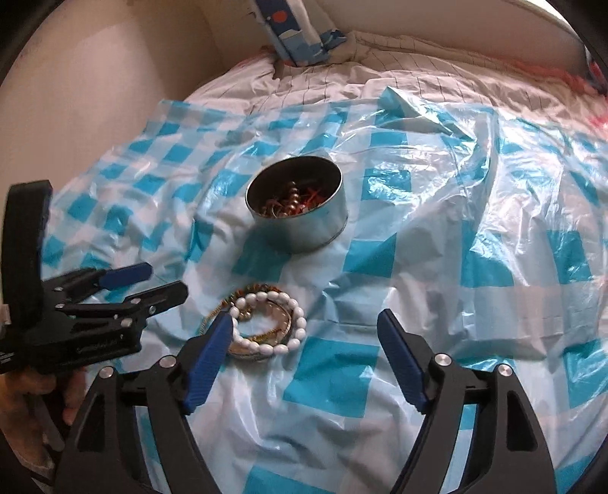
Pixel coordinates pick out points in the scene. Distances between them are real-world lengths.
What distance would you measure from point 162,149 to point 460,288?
1.898 ft

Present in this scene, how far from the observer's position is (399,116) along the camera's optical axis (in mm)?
343

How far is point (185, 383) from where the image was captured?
0.063m

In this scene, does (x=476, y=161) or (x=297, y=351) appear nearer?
(x=297, y=351)

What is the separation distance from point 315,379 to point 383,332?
7.1 cm

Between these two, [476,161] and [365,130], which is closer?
[476,161]

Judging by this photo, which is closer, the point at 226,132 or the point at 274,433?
the point at 274,433

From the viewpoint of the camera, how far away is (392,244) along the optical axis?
0.174 metres

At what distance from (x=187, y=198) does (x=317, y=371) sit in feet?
1.086

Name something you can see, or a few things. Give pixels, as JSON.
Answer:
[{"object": "blue patterned pillow", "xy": [297, 26]}, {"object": "wall", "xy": [94, 83]}]

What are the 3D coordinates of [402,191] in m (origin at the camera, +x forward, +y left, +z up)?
(0.231, -0.104, 0.068)

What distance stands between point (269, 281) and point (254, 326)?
0.146 feet

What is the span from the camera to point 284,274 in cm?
21.1

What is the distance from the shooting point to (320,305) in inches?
6.89

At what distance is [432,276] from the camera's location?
15.8 cm

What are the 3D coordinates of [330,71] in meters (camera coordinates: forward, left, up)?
(0.618, -0.087, 0.633)

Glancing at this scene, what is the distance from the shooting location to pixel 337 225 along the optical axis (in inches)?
8.52

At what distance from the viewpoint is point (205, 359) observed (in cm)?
7.9
